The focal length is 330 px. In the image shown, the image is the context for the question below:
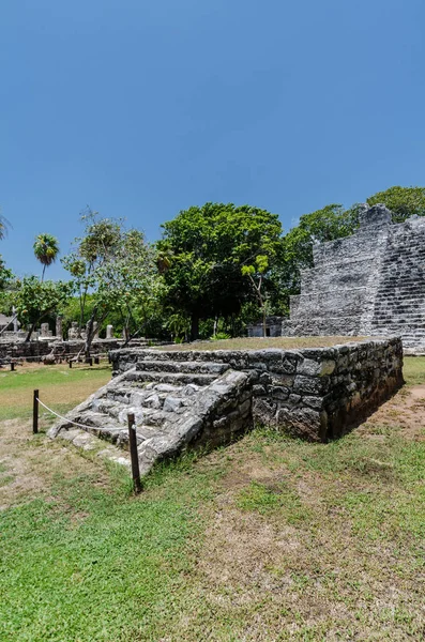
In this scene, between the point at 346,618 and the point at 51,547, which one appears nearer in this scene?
the point at 346,618

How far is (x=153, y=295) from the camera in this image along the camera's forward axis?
57.4ft

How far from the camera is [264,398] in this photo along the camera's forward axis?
4.80 meters

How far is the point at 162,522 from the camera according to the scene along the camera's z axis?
2.82 meters

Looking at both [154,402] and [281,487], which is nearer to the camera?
[281,487]

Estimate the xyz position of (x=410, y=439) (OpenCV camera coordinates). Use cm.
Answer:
(269, 161, 447)

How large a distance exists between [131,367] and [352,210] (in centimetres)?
3310

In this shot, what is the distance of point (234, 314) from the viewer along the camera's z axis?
28062 millimetres

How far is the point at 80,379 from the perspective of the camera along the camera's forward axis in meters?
12.2

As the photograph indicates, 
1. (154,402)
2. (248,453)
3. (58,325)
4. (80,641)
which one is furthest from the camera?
(58,325)

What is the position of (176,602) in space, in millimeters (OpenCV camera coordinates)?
(-225, 1741, 2029)

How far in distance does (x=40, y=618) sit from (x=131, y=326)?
36.0m

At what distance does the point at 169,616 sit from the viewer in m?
1.95

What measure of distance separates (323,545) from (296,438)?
204 centimetres

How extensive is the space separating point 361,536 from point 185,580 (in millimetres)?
1367

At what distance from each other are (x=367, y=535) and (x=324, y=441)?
1855 mm

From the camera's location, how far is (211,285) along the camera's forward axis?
22469mm

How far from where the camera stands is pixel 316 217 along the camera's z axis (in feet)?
112

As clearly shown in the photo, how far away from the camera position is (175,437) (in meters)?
3.94

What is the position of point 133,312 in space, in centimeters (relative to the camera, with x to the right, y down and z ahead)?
(-878, -89, 3644)

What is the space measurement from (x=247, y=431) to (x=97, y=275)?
14615mm

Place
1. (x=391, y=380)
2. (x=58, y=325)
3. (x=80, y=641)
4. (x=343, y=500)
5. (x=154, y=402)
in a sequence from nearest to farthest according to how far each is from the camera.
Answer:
1. (x=80, y=641)
2. (x=343, y=500)
3. (x=154, y=402)
4. (x=391, y=380)
5. (x=58, y=325)

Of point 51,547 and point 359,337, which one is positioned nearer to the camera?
point 51,547
